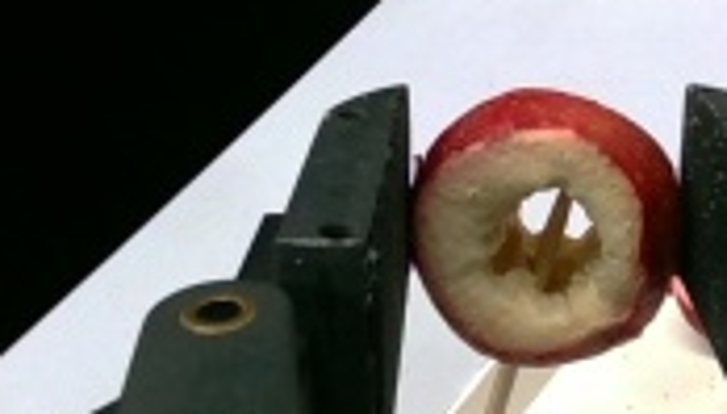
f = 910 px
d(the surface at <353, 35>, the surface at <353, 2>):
78.7 cm.
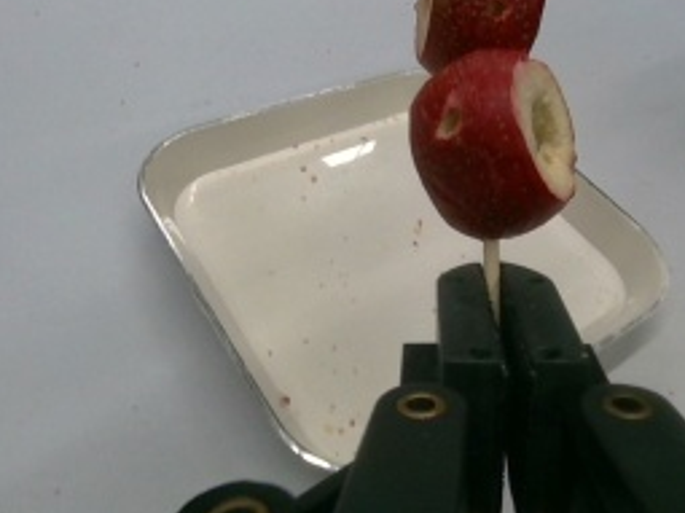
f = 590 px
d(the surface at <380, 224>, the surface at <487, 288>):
13.0 cm.
